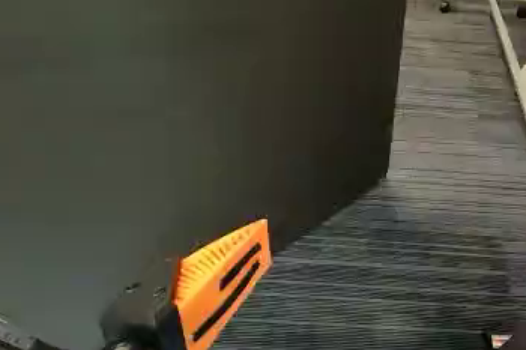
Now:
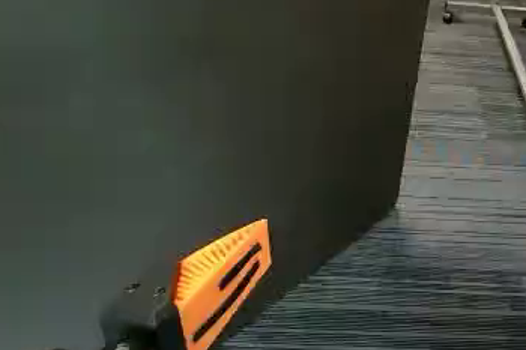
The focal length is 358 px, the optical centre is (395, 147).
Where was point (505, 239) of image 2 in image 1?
[489, 208]
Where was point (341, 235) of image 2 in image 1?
[334, 197]
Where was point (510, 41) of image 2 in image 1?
[502, 28]
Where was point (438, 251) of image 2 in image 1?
[425, 217]
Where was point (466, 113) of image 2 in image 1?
[457, 94]
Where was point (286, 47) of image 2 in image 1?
[280, 7]
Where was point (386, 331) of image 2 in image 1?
[374, 284]
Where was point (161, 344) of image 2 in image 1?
on the gripper
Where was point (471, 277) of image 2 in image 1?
[455, 240]
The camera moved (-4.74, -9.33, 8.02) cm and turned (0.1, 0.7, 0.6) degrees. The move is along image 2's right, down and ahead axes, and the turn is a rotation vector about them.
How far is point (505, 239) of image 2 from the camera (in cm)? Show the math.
Match in image 1: (489, 208)
Lens distortion: small
Without the rotation = (489, 208) rotated by (-0.1, -0.7, -0.6) degrees = (485, 207)
Disparity in y = 207 - 239 = -32 px
Pixels from centre = 207 - 147 = 60 px
Depth = (focal length * move down - pixels from centre * move ahead) / disparity = (358 * (-9.33) - 60 * 8.02) / (-32) = (-3340.14 - 481.2) / (-32) = -3821.34 / (-32) = 119.4 cm
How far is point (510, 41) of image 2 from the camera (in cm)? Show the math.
Match in image 1: (502, 28)
Lens distortion: small
Without the rotation = (502, 28) rotated by (-0.1, -0.7, -0.6) degrees = (496, 28)
Disparity in x = 496 - 510 = -14 px
Pixels from centre = 496 - 395 = 101 px
Depth = (focal length * move right - pixels from centre * move ahead) / disparity = (358 * (-4.74) - 101 * 8.02) / (-14) = (-1696.92 - 810.02) / (-14) = -2506.94 / (-14) = 179.1 cm
